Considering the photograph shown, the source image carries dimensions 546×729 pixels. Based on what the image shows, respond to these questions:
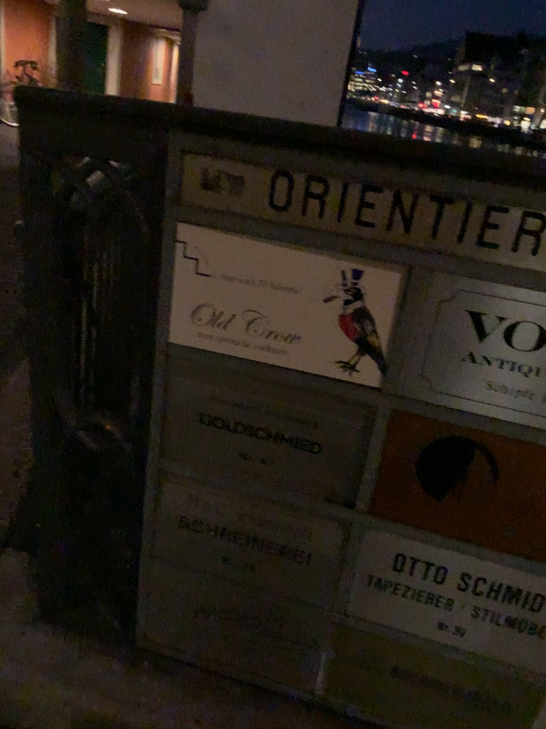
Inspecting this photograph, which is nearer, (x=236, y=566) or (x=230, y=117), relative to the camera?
(x=230, y=117)

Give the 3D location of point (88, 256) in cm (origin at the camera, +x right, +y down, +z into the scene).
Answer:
(-52, -28, 171)

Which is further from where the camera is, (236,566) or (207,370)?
(236,566)

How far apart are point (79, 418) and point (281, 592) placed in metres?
0.47

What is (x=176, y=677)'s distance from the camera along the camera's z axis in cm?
115

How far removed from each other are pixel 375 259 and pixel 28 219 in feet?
1.76

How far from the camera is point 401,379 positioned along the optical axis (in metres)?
0.83

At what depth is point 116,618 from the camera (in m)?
1.45

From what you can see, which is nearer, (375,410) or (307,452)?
(375,410)

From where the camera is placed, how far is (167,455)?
100 cm

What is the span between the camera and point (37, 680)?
114 cm

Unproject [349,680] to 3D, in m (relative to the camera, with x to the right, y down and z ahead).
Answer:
(0.13, 0.56, 1.04)

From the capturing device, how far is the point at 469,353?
2.59 ft

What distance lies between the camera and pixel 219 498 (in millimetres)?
992

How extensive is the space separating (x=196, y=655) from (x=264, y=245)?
787mm

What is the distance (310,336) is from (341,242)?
139 millimetres

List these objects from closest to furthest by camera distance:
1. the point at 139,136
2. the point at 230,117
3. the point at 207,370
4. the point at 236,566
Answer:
the point at 230,117 < the point at 139,136 < the point at 207,370 < the point at 236,566

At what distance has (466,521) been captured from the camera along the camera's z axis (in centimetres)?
88

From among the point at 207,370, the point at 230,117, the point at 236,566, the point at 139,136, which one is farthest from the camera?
the point at 236,566

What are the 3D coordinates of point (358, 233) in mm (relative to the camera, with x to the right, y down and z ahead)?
(111, -158, 776)

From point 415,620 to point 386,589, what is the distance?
7cm

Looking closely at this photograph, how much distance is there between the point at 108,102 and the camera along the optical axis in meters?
0.83

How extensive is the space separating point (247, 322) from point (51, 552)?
0.73 meters
